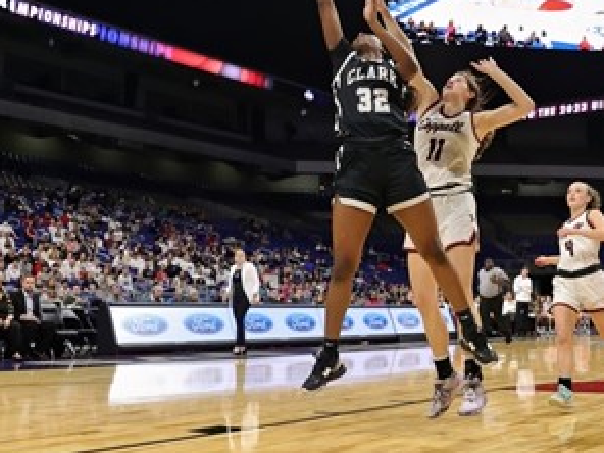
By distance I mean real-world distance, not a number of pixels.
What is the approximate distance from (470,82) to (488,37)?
61.3ft

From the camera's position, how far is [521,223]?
36.9m

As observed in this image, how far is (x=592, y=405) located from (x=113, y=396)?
11.8ft

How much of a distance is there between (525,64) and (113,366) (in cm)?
2436

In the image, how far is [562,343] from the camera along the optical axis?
6.36 meters

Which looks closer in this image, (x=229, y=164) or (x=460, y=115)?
(x=460, y=115)

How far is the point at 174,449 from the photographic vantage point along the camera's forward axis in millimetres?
4342

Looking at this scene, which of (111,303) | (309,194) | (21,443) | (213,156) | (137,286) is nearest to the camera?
(21,443)

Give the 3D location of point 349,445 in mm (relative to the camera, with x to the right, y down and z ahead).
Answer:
(227, 1018, 4351)

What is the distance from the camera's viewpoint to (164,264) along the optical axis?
2052cm

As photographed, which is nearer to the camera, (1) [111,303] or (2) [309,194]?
(1) [111,303]

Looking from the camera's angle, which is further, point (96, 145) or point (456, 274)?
point (96, 145)

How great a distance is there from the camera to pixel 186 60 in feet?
82.0

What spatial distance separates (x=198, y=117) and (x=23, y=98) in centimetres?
805

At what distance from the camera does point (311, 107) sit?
103 feet

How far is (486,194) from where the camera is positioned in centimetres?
3660

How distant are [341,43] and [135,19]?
20.6m

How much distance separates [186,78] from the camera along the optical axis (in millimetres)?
27928

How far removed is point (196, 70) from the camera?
25303 millimetres

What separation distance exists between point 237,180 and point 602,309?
27.2 metres

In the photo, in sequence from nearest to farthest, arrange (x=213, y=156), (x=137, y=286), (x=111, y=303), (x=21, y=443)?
(x=21, y=443), (x=111, y=303), (x=137, y=286), (x=213, y=156)

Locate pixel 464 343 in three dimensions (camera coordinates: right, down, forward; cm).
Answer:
(93, 67, 528)

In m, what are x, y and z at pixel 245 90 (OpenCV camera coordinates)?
(-1.77, -4.33, 29.38)
